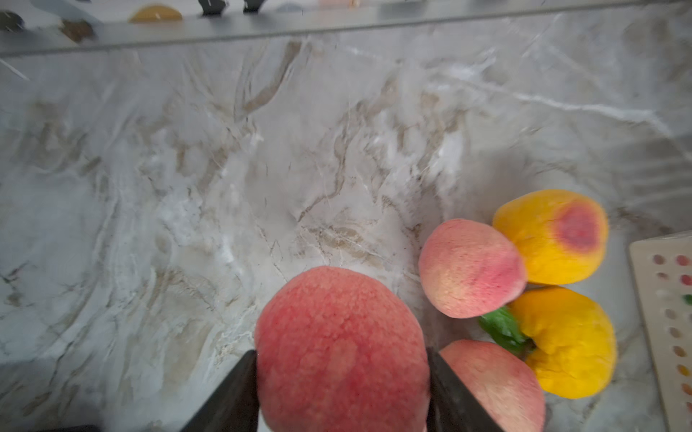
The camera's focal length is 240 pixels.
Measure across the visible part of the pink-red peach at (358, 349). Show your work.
Real size ≈ 5.8 cm
Edges: (256, 349), (424, 349)
Size in pixels = 424 - 256 = 168 px
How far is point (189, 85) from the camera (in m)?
0.224
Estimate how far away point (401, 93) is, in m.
0.234
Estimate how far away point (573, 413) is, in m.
0.222
